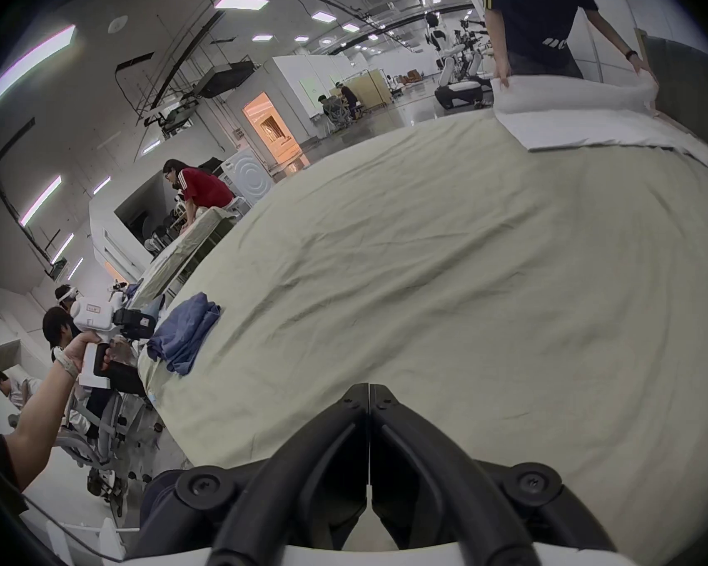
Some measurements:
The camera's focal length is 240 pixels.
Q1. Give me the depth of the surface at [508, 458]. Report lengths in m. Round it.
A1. I'd estimate 0.11 metres.

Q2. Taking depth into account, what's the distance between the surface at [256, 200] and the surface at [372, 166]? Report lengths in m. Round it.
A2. 2.39 metres or so.

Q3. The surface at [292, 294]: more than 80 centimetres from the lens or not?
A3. No

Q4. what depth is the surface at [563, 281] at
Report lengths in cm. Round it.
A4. It's roughly 16 centimetres from the lens.

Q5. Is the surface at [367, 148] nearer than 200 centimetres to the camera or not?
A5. Yes

